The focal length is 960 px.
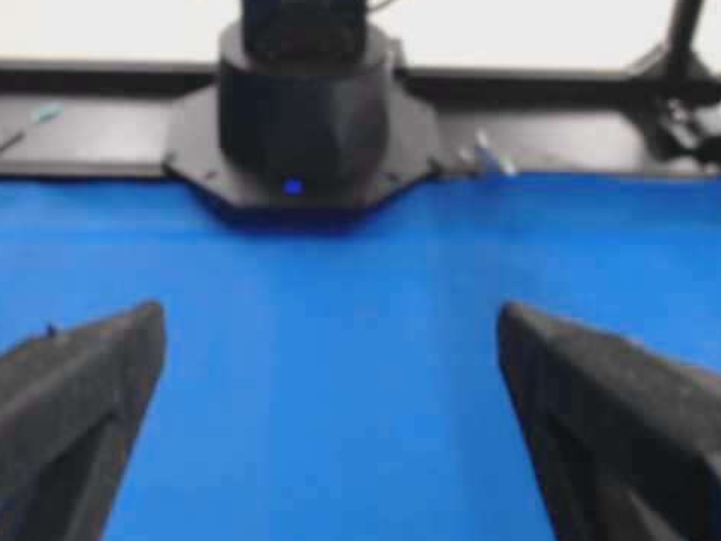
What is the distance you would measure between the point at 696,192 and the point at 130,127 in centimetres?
43.1

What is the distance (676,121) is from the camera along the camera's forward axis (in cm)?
79.9

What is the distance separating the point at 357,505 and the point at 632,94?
0.506 metres

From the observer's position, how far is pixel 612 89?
83.7 centimetres

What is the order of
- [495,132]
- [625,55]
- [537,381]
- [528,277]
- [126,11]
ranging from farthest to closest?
[126,11] > [625,55] > [495,132] > [528,277] > [537,381]

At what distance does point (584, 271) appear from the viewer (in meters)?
0.641

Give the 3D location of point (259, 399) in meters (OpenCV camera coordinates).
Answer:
(-0.056, 0.072, 0.534)

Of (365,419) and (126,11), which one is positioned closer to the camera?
(365,419)

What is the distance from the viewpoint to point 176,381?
541mm

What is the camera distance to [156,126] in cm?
76.9

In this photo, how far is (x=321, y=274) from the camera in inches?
24.51

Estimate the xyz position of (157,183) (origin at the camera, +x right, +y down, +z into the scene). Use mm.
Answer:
(-145, -63, 687)

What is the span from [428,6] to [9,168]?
2.981ft

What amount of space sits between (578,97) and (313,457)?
1.526 feet

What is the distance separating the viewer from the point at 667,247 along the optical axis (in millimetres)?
666

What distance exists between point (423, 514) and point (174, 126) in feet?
1.222

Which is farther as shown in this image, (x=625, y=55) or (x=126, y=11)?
(x=126, y=11)

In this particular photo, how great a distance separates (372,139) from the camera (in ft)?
2.242

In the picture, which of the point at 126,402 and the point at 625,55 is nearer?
the point at 126,402

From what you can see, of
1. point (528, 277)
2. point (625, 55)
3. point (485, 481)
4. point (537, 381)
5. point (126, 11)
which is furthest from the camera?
point (126, 11)

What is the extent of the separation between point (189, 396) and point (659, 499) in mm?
455

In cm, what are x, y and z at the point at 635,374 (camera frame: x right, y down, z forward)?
(3.3, 1.3, 11.8)

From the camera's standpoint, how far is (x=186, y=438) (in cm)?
50.8
